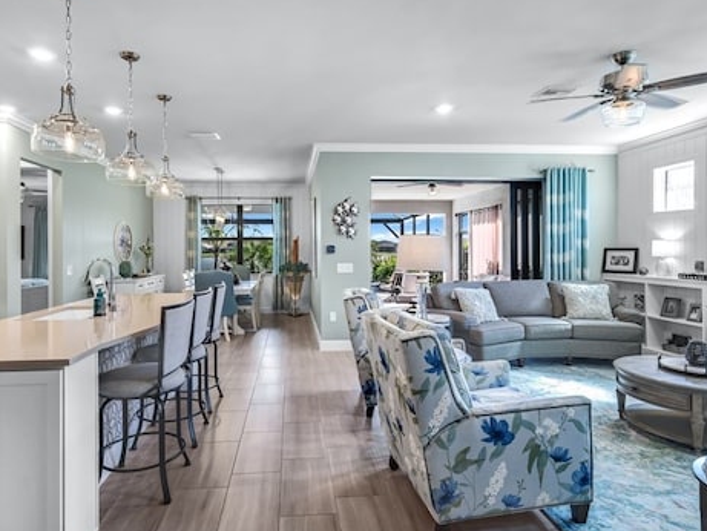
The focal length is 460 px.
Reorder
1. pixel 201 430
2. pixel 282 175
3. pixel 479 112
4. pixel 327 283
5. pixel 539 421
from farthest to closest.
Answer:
1. pixel 282 175
2. pixel 327 283
3. pixel 479 112
4. pixel 201 430
5. pixel 539 421

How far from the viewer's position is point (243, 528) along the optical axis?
2147 mm

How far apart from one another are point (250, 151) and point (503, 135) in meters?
3.29

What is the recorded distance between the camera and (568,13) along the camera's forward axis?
2714mm

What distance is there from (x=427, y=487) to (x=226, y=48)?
9.30 feet

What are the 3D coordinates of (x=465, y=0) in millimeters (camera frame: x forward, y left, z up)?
(2530, -600, 1443)

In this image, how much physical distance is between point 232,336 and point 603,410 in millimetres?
4916

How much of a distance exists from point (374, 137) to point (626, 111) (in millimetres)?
2730

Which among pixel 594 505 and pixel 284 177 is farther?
pixel 284 177

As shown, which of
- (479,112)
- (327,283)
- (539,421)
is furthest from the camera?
(327,283)

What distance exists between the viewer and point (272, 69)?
3.36 metres

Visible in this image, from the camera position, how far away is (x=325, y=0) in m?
2.44

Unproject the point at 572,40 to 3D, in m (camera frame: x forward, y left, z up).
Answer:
(3.08, -1.41, 1.46)

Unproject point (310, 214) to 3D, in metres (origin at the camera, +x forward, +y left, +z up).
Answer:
(8.75, 0.85, 0.99)

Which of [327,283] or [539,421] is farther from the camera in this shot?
[327,283]

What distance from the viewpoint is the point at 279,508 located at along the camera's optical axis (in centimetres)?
232

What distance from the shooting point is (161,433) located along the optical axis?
2339 mm

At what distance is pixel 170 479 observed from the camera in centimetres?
260

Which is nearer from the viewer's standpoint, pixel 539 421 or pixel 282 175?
pixel 539 421

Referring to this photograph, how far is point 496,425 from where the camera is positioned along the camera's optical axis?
2.07 meters

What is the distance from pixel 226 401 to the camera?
3.95 m

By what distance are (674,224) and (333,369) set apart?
4.28 metres

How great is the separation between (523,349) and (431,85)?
3.05 m
